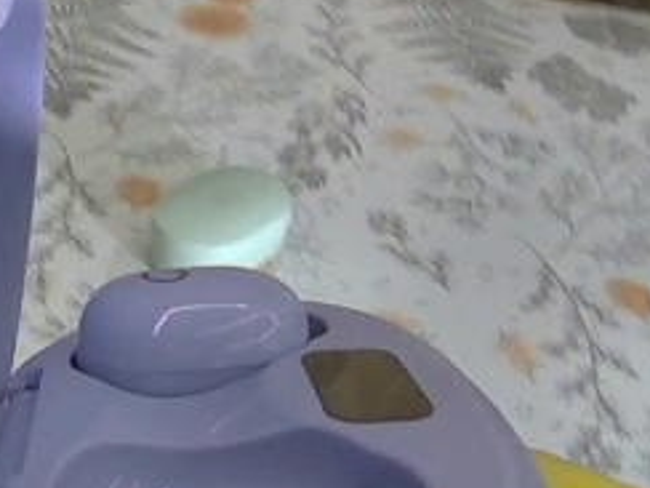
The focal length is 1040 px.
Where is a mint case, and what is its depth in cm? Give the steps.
Pixel: (225, 214)
Edge pixels: (153, 217), (291, 217)
Apparent size = 291 - 153 = 138 px
True size ≈ 5.1 cm
Depth = focal length * true size / apparent size = 1040 * 5.1 / 138 = 38.4 cm
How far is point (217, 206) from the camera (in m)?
0.39
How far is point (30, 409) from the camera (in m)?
0.07
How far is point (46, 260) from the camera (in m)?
0.39
